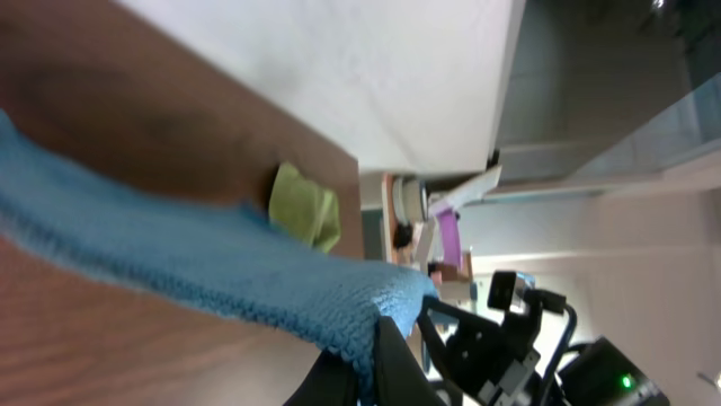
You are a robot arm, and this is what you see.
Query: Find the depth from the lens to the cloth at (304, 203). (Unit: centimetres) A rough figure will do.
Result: 56
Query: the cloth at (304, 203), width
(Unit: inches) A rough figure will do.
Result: 4
